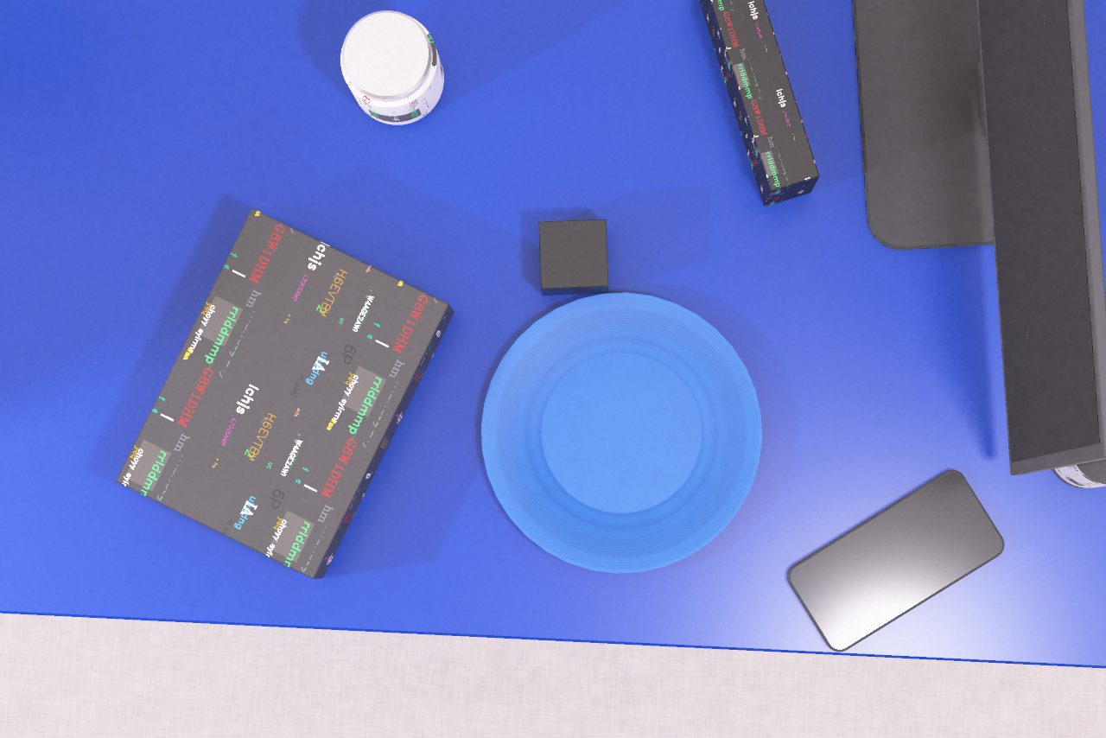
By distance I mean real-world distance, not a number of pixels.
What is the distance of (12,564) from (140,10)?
1.427 ft

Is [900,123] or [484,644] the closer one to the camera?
[900,123]

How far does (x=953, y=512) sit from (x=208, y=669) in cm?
119.4

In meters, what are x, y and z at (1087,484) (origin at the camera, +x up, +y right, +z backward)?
(-0.084, 0.390, -1.880)

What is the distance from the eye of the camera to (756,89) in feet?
6.166

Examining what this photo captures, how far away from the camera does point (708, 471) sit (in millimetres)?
1941

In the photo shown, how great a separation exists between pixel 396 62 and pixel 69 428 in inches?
14.96

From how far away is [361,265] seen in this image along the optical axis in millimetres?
1898

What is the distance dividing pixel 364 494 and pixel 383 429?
8.2 cm

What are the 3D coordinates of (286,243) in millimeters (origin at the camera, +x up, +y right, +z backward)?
(93, -196, -1901)

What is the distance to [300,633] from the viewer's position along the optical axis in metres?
2.885

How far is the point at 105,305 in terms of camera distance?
1969mm

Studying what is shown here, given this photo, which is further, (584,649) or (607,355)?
(584,649)

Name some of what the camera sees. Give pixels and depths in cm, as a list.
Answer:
- box (286, 395): 189.3 cm
- block (573, 257): 191.2 cm

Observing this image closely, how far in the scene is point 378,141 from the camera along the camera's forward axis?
1973 millimetres

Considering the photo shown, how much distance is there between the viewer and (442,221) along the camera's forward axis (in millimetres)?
1967

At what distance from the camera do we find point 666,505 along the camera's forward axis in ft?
6.373
